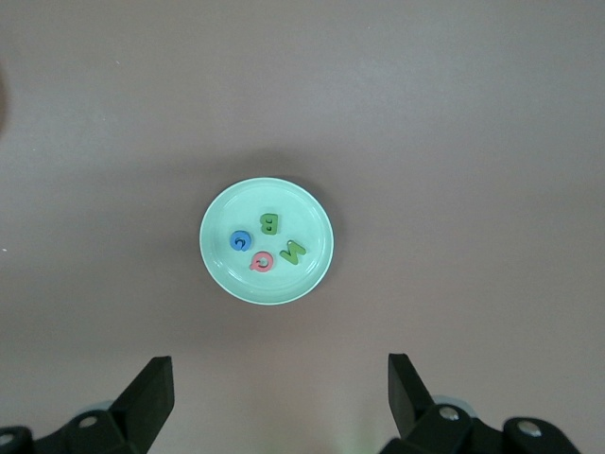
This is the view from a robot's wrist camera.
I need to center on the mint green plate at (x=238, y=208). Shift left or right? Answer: Left
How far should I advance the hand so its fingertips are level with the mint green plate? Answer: 39.5 centimetres
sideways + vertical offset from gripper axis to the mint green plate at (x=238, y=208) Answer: 8.4 centimetres to the left, then 4.4 centimetres up
